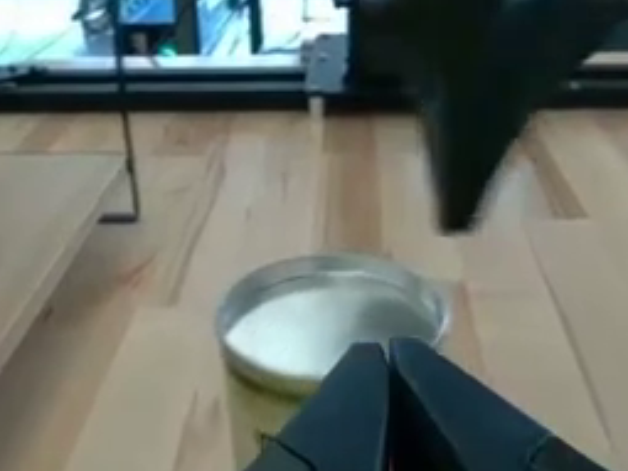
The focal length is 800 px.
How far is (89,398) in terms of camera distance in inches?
13.95

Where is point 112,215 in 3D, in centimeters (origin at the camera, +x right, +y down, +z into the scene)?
(-13.0, -1.3, 51.2)

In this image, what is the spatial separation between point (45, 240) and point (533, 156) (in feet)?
1.195

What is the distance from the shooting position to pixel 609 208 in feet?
1.696

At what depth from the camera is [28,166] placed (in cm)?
48.2

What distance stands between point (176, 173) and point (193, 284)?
16.1 cm

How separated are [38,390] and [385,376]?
0.303 meters

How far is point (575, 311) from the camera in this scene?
1.339 ft

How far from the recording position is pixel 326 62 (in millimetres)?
734

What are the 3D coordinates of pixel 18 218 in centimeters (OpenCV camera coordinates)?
(-15.6, -0.9, 41.9)

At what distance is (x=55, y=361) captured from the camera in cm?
37.9

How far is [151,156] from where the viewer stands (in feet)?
2.002

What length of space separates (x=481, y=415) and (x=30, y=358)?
34.0 cm

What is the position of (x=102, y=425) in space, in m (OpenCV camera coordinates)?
(-0.090, 0.081, 0.339)

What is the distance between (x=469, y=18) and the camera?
0.219 m

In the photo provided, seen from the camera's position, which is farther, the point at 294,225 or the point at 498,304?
the point at 294,225

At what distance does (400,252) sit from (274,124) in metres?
0.242

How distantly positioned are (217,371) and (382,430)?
0.988 feet

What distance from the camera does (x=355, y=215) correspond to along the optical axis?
1.683 feet
